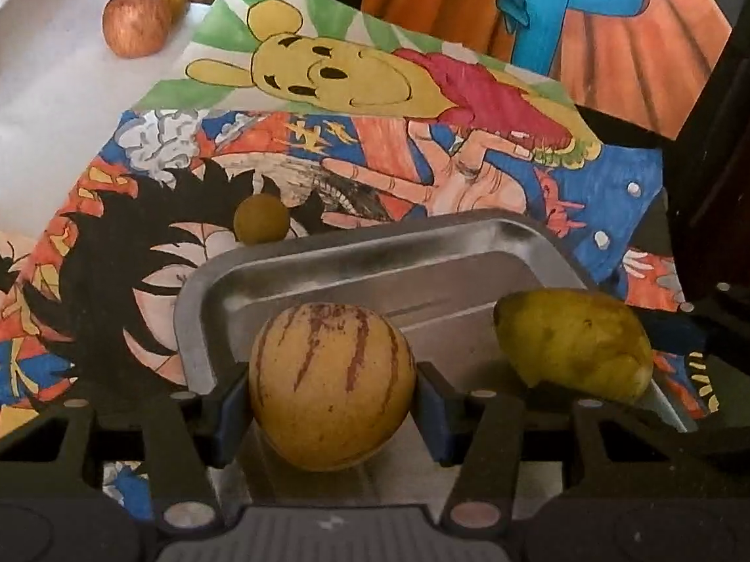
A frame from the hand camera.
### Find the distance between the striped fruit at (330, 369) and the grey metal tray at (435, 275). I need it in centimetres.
12.5

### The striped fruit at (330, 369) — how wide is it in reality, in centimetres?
4.5

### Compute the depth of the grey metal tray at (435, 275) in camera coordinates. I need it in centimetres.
23.7

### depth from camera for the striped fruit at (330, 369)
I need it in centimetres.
12.5

